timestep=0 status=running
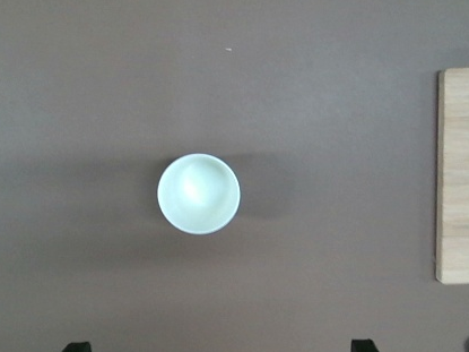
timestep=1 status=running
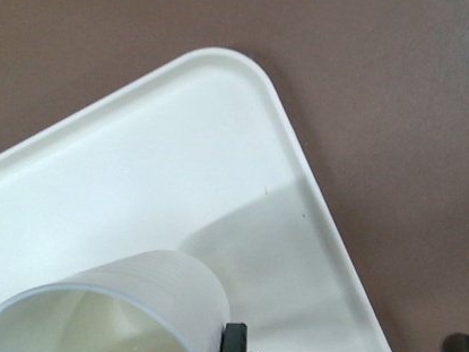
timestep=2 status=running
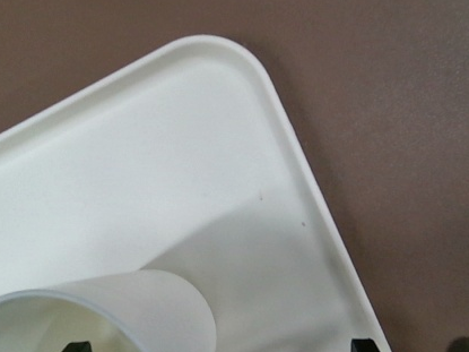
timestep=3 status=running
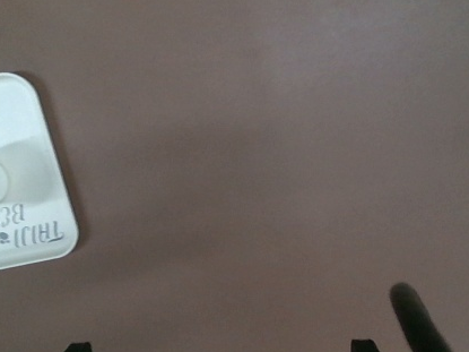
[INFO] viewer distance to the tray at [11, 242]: 537 millimeters.
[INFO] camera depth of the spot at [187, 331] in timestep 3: 552 millimeters.
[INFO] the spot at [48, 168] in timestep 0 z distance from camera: 498 millimeters.
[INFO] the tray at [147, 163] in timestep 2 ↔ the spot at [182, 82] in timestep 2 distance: 40 millimeters.
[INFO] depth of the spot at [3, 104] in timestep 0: 492 millimeters.
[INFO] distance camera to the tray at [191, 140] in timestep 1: 224 millimeters.
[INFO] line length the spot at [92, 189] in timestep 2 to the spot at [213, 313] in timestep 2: 81 millimeters.
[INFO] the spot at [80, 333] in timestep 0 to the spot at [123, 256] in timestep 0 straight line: 109 millimeters.
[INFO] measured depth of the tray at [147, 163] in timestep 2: 204 millimeters.
